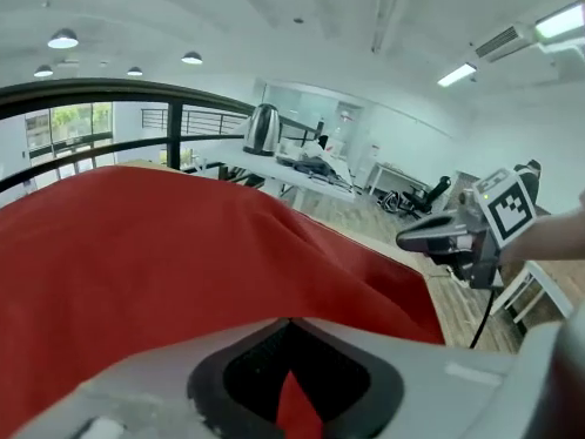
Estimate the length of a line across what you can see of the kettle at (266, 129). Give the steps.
Physical size ≈ 13.2 cm
Edge pixels: (248, 126), (279, 131)
Size in the image = √((279 - 248)² + (131 - 126)²) = 31 px
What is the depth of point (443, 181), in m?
2.274
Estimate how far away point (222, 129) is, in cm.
494.8
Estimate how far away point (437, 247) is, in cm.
19.7
